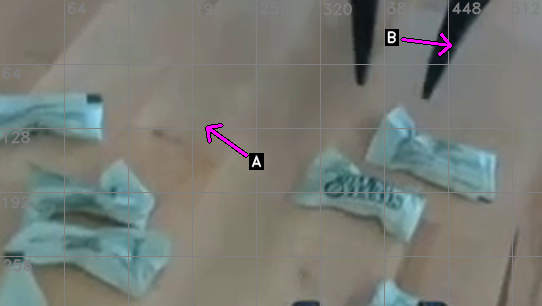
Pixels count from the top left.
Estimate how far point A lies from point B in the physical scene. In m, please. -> 0.110m
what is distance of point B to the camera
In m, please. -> 0.288m
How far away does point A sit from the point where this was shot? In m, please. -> 0.311m
